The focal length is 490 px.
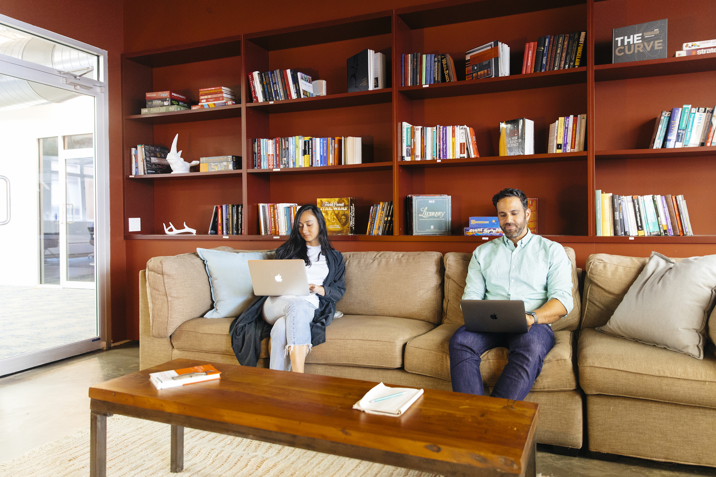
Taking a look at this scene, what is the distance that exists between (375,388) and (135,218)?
10.5 feet

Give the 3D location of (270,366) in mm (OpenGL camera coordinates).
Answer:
(-426, -623, -2375)

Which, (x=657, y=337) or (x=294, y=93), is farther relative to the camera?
(x=294, y=93)

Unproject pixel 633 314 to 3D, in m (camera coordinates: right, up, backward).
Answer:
(1.19, -0.33, -2.12)

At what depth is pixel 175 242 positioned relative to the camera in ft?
12.5

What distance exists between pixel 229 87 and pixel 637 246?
311 centimetres

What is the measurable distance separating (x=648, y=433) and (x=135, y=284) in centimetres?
362

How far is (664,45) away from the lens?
8.64 ft

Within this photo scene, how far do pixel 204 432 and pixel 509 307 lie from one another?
4.76ft

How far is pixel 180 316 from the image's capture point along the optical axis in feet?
8.91

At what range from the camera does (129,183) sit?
13.0ft

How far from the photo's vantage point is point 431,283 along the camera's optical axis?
2758 mm

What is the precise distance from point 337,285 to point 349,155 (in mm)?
1024

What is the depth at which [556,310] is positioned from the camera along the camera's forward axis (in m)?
2.18

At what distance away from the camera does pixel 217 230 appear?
378 centimetres

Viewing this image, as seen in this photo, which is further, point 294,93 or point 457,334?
point 294,93

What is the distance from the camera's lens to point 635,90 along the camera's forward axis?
9.53 feet

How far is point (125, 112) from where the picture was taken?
3.91 meters

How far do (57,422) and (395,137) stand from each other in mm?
2407

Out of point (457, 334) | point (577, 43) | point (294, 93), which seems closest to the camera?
point (457, 334)

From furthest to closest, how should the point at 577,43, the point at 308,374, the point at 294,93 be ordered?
the point at 294,93
the point at 577,43
the point at 308,374

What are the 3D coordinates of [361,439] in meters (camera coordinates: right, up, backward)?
(0.01, -0.50, -1.22)
